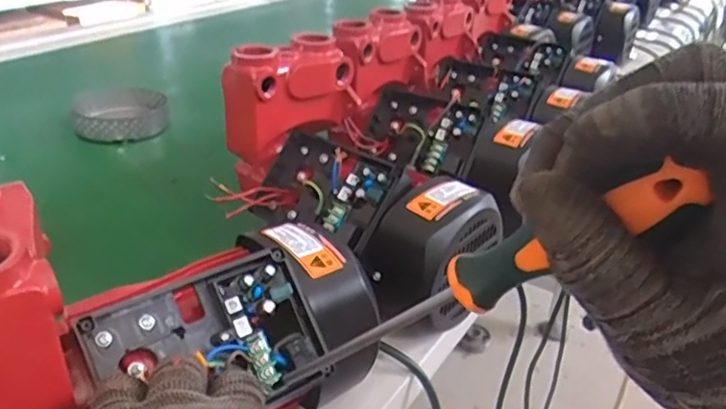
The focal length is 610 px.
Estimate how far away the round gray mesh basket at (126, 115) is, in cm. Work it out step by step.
Edge pixels: (72, 118), (169, 111)
True size: about 14.3 cm
Size in the image = sqrt((169 - 72)^2 + (118 - 111)^2) = 97 px
Distance from the camera = focal length * true size / size in the image = 610 * 14.3 / 97 = 89.9 cm
